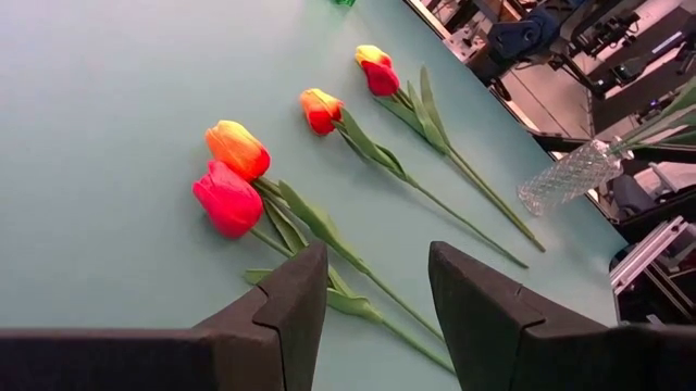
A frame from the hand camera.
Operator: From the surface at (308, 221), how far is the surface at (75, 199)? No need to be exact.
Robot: About 5 in.
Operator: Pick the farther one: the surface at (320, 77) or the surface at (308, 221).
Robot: the surface at (320, 77)
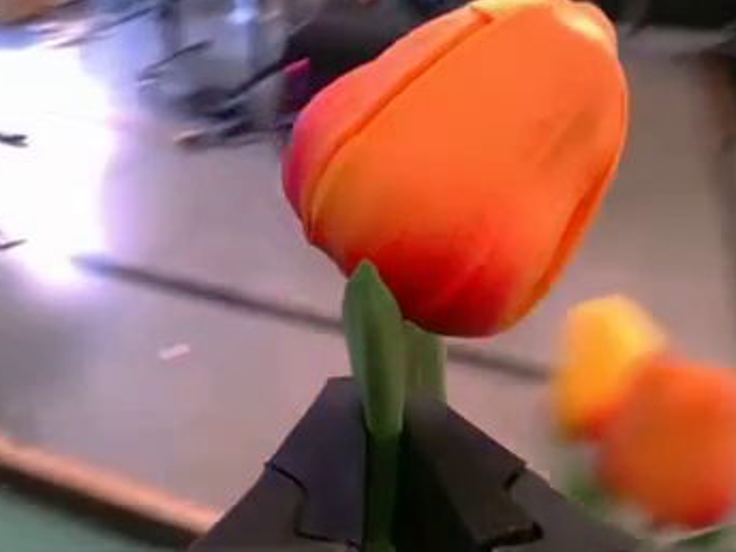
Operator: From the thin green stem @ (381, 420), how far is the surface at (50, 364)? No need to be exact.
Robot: About 79 in.
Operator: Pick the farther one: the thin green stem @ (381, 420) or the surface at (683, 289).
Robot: the surface at (683, 289)
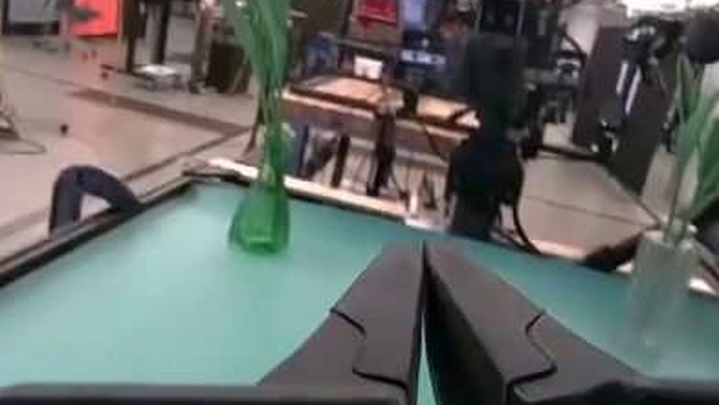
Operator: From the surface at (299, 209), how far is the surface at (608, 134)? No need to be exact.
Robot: About 54 in.
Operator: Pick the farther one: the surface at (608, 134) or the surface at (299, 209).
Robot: the surface at (608, 134)
